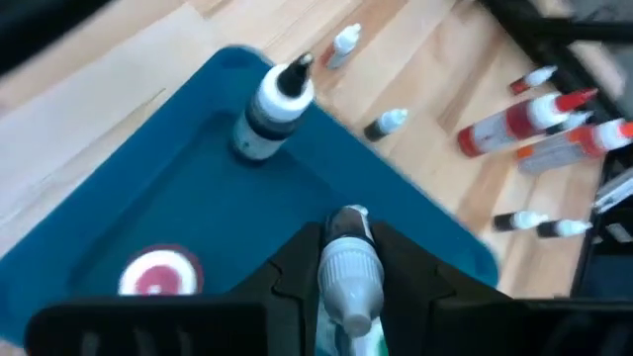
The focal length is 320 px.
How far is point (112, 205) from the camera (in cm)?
18.8
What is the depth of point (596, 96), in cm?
47.4
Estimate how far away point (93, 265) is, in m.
0.198
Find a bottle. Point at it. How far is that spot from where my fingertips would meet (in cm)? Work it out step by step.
Where the fingertips would meet: pixel (348, 237), depth ≈ 11.0 cm
Bottle: pixel (524, 120), depth ≈ 28.8 cm
Ahead = object depth - fingertip depth = 28.8 - 11.0 = 17.8 cm
Right of the fingertips ≈ 17.7 cm
Down from the fingertips ≈ -7.4 cm
Straight-line distance = √(ahead² + right² + down²) = √(17.8² + 17.7² + (-7.4)²) = 26.2 cm
